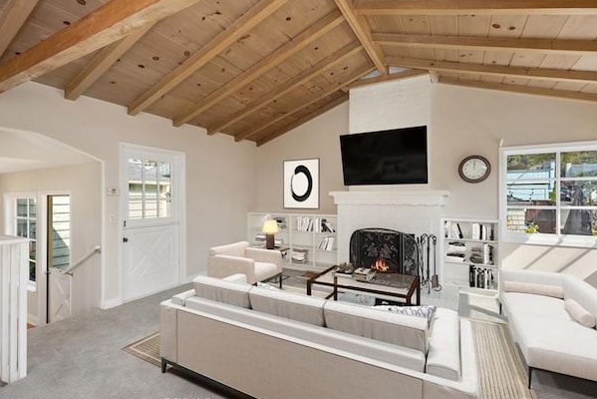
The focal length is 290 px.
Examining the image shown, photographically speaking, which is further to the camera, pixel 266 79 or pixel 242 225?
pixel 242 225

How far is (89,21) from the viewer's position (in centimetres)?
189

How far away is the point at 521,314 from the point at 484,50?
2.61 m

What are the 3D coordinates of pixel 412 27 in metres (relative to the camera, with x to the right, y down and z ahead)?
(1.23, -1.86, 3.16)

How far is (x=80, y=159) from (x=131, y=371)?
2.78 metres

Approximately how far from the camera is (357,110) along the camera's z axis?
15.8ft

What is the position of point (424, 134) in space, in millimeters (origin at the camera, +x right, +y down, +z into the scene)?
(1763, -915, 4091)

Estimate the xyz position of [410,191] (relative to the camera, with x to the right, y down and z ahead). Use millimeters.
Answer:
(1708, -129, 4457)

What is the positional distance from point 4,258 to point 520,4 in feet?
14.9

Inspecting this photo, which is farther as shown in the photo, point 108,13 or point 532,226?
point 532,226

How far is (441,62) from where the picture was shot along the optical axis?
382 centimetres

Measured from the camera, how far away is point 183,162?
15.6 ft

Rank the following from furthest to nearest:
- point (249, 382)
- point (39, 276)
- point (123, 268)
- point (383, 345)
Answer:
point (39, 276)
point (123, 268)
point (249, 382)
point (383, 345)

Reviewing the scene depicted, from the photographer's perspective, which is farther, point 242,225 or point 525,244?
point 242,225

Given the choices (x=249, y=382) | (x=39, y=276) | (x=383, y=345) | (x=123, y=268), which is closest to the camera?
(x=383, y=345)

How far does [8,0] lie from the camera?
7.01 ft

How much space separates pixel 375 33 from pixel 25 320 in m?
4.46

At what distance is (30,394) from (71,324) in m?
1.26

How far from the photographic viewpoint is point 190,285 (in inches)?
187

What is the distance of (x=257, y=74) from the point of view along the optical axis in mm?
3691

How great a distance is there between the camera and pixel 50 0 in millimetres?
2233

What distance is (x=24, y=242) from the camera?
7.81 feet

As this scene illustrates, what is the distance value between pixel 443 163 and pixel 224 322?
3.95 m
